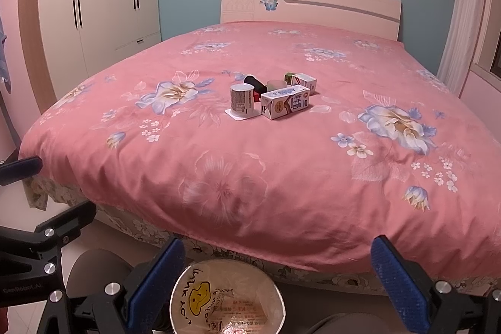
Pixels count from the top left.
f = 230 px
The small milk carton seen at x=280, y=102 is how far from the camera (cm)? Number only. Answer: 47.4
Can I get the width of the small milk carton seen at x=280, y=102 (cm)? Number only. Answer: 6.0
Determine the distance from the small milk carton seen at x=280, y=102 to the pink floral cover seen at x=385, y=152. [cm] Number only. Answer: 23.9
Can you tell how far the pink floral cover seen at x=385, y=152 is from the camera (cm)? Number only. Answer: 42.0
